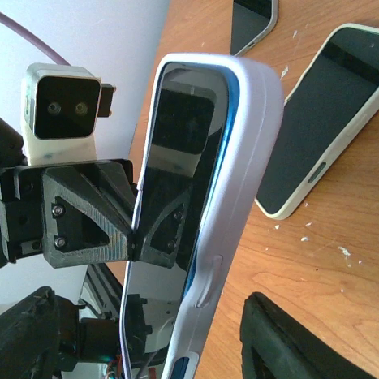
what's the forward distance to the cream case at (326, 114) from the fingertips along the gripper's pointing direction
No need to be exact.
Approximately 17 centimeters

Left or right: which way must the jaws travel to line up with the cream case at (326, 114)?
Right

